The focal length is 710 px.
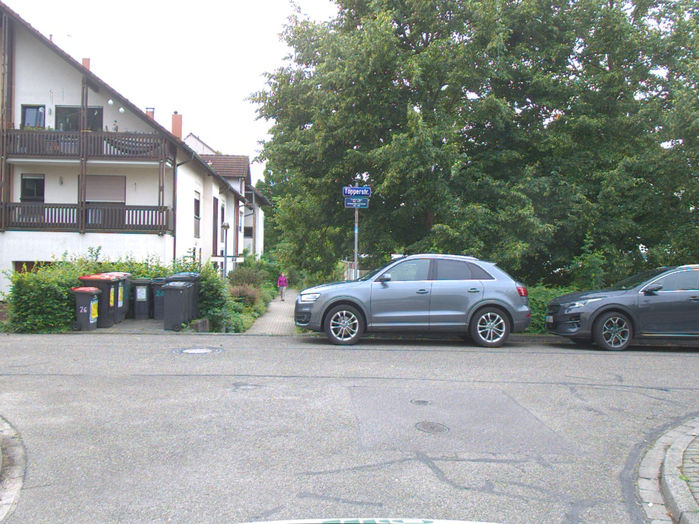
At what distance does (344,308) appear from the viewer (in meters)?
12.4

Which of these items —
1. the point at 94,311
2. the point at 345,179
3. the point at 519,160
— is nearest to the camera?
the point at 94,311

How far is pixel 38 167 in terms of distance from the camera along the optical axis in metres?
29.3

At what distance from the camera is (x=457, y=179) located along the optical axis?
17.4 meters

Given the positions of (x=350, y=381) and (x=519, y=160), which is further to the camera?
(x=519, y=160)

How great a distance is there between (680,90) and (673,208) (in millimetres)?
3312

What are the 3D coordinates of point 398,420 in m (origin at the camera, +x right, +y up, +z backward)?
(0.46, -1.43, -6.69)

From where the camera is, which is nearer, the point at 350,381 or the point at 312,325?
the point at 350,381

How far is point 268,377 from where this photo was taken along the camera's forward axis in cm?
888

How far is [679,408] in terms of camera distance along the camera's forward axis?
757 centimetres

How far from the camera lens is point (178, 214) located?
1217 inches

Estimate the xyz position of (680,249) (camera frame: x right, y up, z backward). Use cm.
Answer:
(756, 27, -1622)

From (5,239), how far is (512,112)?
67.8 feet

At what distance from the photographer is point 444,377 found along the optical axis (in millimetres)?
9036

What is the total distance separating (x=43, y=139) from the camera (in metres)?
28.4

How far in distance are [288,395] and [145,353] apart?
13.0 ft

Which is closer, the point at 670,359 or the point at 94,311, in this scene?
the point at 670,359

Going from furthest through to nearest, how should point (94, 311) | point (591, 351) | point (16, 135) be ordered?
point (16, 135), point (94, 311), point (591, 351)

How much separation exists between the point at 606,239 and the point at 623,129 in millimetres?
2833

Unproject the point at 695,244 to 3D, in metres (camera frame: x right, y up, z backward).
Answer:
(8.08, 0.39, -16.57)

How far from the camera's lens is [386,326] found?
1237 centimetres

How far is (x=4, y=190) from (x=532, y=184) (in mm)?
22642

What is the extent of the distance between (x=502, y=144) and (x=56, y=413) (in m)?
13.5
